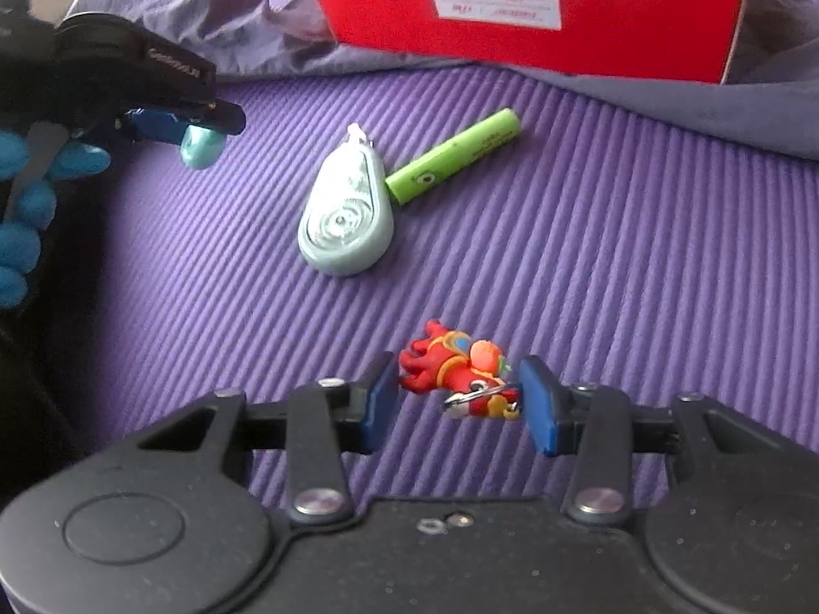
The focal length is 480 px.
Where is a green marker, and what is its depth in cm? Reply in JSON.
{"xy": [502, 126], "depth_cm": 25.6}
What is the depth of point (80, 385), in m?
0.237
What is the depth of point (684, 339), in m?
0.191
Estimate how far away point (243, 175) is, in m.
0.300
